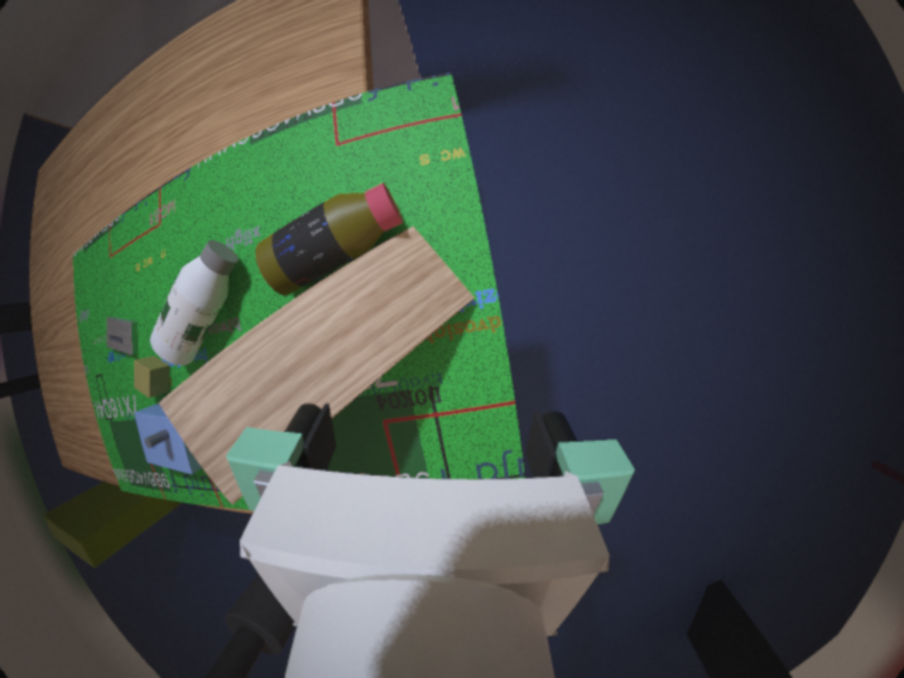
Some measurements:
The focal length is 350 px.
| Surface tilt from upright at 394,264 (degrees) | 52° |
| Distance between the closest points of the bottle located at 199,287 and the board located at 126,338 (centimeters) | 7.6 cm |
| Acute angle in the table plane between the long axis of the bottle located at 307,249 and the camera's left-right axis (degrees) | 24° |
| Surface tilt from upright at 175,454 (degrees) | 90° |
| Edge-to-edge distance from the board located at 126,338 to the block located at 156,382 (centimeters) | 3.2 cm |
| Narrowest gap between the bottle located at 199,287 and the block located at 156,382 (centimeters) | 4.0 cm |
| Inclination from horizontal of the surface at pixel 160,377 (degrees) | 90° |
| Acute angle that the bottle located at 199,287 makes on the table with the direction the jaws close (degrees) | 50° |
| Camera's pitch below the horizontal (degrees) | 82° |
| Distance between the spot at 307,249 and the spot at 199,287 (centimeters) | 10.1 cm |
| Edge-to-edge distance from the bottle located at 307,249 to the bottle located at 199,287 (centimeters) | 3.4 cm |
